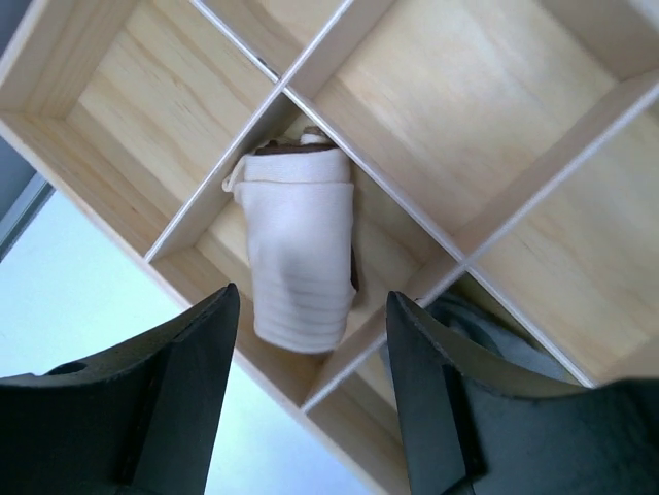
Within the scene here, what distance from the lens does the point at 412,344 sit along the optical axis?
105 millimetres

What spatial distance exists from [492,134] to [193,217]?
157 millimetres

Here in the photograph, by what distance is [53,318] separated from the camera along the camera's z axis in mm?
279

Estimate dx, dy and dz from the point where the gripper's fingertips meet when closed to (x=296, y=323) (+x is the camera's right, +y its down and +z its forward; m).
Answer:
(-0.009, 0.017, 0.045)

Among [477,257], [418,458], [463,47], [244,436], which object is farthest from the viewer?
[244,436]

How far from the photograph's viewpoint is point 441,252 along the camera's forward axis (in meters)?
0.21

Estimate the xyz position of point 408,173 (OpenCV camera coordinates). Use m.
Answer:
(0.042, -0.040, 0.213)

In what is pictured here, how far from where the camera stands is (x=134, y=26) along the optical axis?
0.737 feet

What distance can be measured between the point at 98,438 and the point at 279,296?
132mm

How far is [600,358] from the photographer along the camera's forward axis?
0.695ft

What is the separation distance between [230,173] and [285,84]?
5.4cm

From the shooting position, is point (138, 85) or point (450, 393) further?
point (138, 85)

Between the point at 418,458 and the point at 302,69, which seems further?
the point at 302,69

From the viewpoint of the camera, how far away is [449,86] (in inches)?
7.91

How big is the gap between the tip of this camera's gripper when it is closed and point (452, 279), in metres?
0.06

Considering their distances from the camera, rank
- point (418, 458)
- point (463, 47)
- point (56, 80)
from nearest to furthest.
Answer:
point (418, 458), point (463, 47), point (56, 80)

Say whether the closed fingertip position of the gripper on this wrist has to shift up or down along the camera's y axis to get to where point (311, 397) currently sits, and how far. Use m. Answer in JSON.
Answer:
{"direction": "down", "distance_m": 0.056}

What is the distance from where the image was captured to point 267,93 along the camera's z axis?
219mm

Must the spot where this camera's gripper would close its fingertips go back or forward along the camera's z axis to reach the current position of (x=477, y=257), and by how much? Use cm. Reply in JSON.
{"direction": "forward", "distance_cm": 2.0}

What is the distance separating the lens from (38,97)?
0.22 m

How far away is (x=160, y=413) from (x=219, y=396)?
4.6 cm

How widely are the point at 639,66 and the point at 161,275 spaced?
0.23m

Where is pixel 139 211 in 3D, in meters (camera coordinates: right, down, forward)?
(-0.107, -0.022, 0.229)

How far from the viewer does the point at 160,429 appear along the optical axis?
8.2 cm

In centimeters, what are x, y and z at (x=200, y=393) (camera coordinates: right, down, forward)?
(-3.4, 3.8, 10.6)

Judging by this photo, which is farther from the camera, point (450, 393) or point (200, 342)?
point (200, 342)
